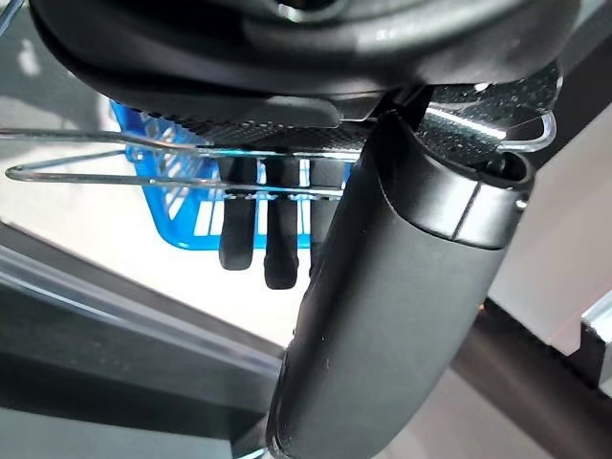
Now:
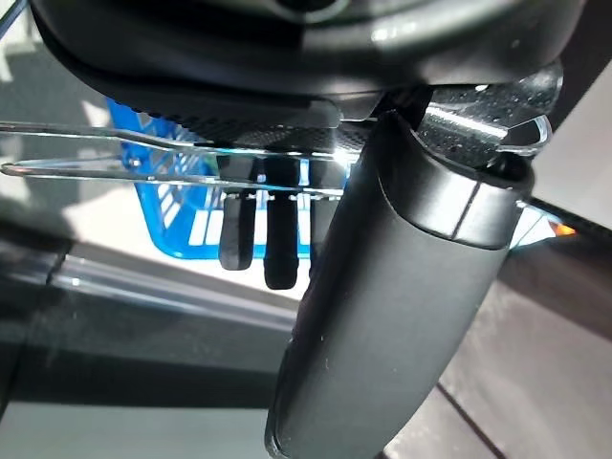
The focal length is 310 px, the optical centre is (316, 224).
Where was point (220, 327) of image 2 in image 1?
[138, 336]
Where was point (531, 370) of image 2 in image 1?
[429, 419]
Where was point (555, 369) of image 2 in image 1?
[449, 421]
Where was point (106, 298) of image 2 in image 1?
[17, 286]
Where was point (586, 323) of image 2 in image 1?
[481, 383]
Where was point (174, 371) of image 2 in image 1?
[75, 375]
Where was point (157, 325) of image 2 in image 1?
[68, 324]
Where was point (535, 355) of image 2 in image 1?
[435, 405]
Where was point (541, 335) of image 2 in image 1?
[444, 387]
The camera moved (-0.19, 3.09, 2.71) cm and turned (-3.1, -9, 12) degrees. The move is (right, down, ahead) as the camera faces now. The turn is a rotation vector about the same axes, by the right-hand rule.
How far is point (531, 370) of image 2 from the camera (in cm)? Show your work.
Match in image 1: (429, 419)
Lens distortion: small
Corrected for the turn = (429, 419) rotated by (3.1, 9, -12) degrees = (523, 377)
Parallax in x = 523 - 531 = -8 px, too small to triangulate
Depth by eye ≈ 80.5 cm
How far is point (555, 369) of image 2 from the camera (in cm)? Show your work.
Match in image 1: (449, 421)
Lens distortion: small
Corrected for the turn = (449, 421) rotated by (3.1, 9, -12) degrees = (546, 377)
Parallax in x = 546 - 555 = -9 px, too small to triangulate
Depth by eye ≈ 77.0 cm
